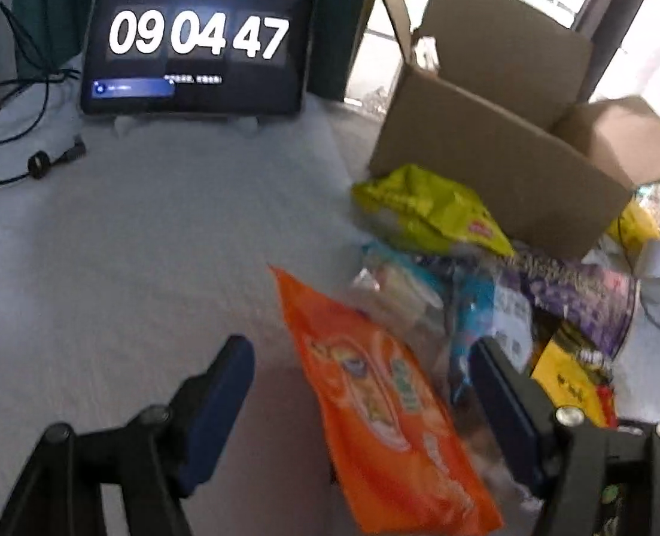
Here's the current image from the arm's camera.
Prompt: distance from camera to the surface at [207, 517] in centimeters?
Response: 15.3

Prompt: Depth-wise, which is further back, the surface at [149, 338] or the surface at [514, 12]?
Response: surface at [514, 12]

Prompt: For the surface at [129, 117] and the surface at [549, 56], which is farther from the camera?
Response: surface at [549, 56]

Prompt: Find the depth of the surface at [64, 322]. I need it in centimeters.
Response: 19.1

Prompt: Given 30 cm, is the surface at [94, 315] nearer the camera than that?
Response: yes

